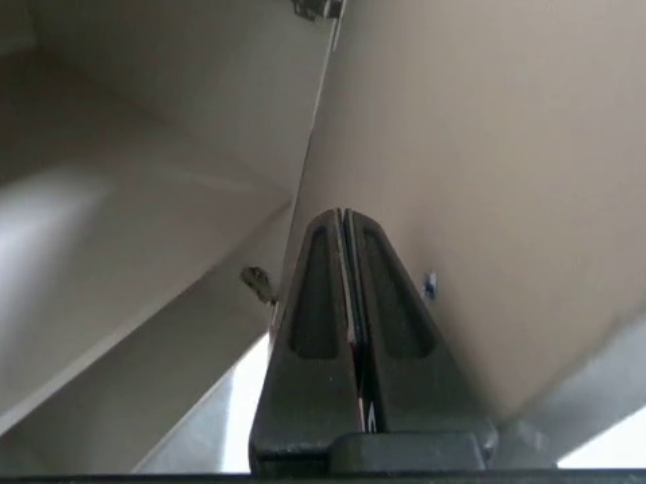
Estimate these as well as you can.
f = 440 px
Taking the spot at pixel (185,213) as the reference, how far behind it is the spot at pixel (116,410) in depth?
93 mm.

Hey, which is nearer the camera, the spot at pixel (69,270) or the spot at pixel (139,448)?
The spot at pixel (69,270).

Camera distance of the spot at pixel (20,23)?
628 mm.

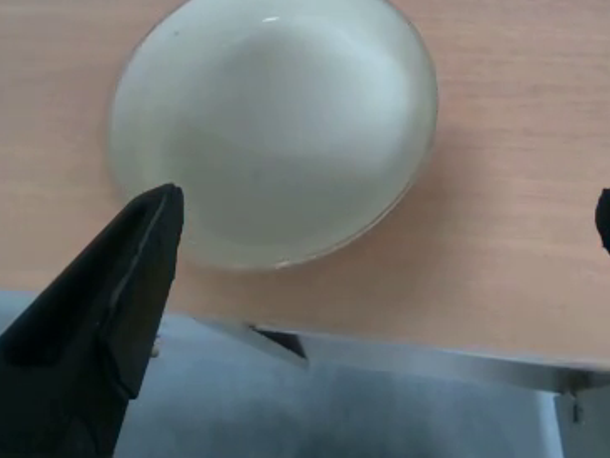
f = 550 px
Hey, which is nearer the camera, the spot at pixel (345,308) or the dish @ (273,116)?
The spot at pixel (345,308).

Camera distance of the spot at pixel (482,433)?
874 mm.

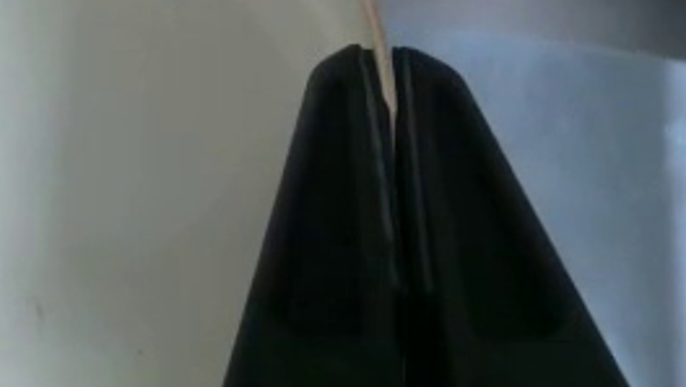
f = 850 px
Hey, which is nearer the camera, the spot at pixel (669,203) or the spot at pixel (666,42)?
The spot at pixel (666,42).

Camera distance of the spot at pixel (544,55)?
862 mm.

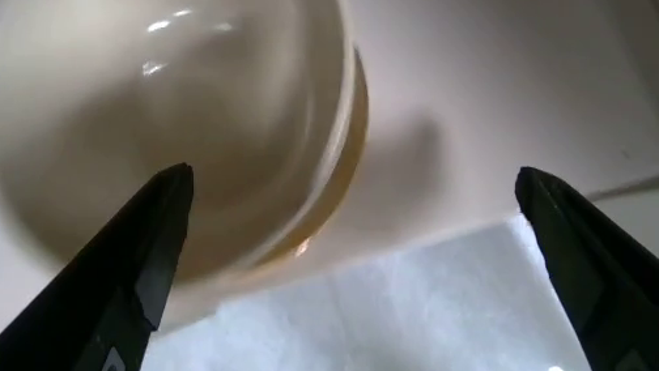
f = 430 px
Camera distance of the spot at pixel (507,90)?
196 mm.

